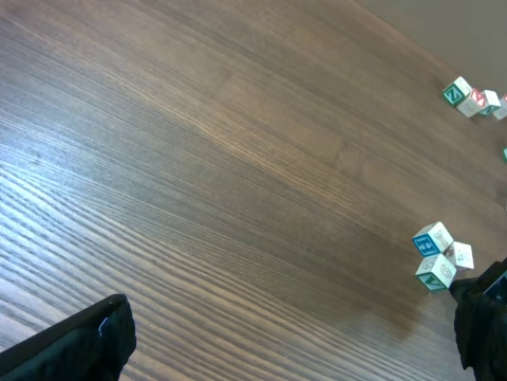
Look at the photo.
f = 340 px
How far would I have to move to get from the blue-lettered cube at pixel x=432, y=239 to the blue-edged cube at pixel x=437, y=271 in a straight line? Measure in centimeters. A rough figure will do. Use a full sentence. Taking depth into account, the blue-lettered cube at pixel x=432, y=239 and the blue-edged cube at pixel x=437, y=271 are 4cm apart.
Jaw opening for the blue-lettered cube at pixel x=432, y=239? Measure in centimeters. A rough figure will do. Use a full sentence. To grasp the blue-lettered cube at pixel x=432, y=239, the gripper must open about 4cm.
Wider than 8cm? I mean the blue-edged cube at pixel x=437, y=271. No
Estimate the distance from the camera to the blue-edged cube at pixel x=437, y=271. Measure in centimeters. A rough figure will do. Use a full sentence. The distance from the camera to the blue-edged cube at pixel x=437, y=271 is 39cm.
